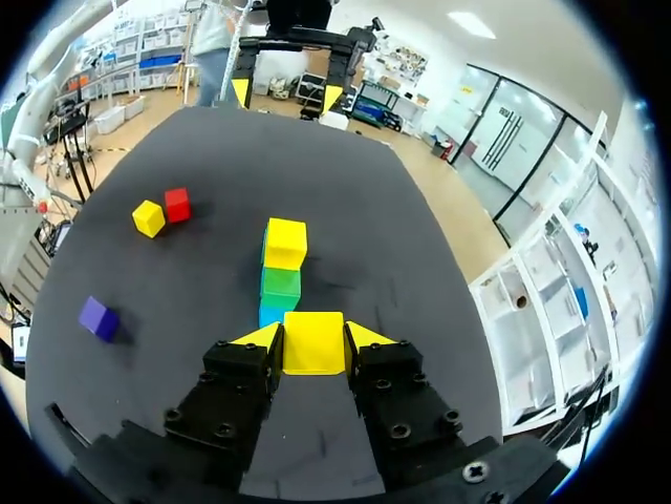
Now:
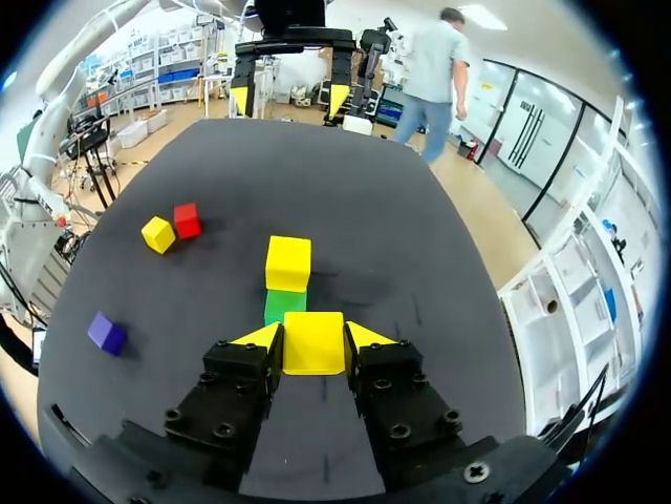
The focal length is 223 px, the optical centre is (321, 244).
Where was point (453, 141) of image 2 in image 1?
[428, 140]
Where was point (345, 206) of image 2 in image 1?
[328, 197]
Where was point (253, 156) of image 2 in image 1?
[239, 146]
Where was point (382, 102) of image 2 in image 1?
[359, 98]
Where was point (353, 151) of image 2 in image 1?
[335, 146]
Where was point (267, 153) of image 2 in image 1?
[253, 143]
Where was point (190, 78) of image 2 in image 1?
[171, 64]
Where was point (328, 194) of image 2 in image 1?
[312, 185]
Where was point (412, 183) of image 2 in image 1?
[390, 178]
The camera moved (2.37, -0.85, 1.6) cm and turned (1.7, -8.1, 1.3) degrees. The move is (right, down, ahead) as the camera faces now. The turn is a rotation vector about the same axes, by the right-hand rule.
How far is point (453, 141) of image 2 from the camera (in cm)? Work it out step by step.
In image 1: (428, 140)
Lens distortion: too large to triangulate
Depth: about 377.9 cm
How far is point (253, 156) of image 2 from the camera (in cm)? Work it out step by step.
In image 1: (239, 146)
Lens distortion: too large to triangulate
Depth: about 40.3 cm
